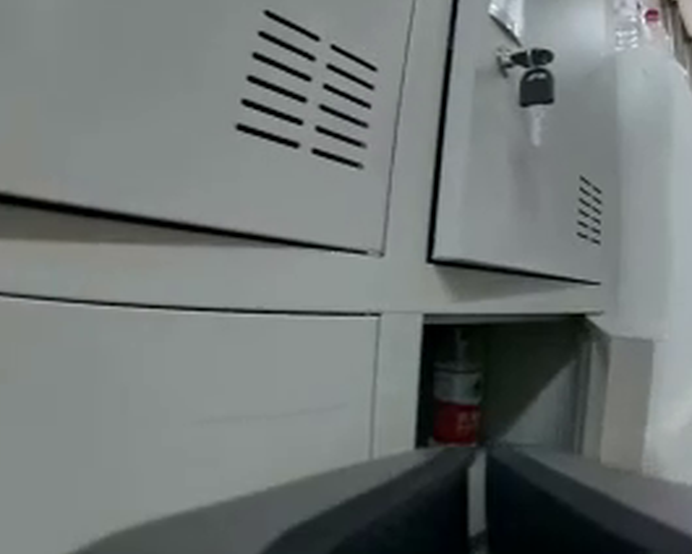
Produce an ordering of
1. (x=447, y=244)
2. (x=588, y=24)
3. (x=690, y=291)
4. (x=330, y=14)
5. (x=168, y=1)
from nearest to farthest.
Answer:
(x=168, y=1)
(x=330, y=14)
(x=447, y=244)
(x=588, y=24)
(x=690, y=291)

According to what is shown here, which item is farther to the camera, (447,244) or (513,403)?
(513,403)

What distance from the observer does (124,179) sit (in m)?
0.14

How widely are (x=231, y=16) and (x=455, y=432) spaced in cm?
46.1

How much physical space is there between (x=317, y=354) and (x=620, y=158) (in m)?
0.42

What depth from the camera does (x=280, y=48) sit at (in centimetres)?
17.1

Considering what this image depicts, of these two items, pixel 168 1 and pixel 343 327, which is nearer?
pixel 168 1

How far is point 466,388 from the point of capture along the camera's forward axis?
458 millimetres

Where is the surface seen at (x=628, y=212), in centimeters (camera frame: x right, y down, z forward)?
(32.1, -7.4, 37.5)

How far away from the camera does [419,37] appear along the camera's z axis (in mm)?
213

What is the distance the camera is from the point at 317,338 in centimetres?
19.3

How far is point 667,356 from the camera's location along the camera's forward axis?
35.8cm

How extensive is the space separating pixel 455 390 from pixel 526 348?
0.341 feet

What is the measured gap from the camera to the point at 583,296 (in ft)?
1.09

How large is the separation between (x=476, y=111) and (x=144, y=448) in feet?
0.80

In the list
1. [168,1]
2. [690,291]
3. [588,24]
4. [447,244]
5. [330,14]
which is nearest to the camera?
[168,1]

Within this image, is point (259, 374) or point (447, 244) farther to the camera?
point (447, 244)

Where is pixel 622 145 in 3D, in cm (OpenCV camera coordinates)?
(32.2, -16.0, 37.7)

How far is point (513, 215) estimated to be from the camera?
0.25 m

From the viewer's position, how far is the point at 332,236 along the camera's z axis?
0.19 metres

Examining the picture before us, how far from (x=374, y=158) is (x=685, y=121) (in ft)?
1.61

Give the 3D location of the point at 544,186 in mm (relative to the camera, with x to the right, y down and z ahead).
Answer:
(151, -71, 274)

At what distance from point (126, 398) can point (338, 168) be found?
13.4 cm
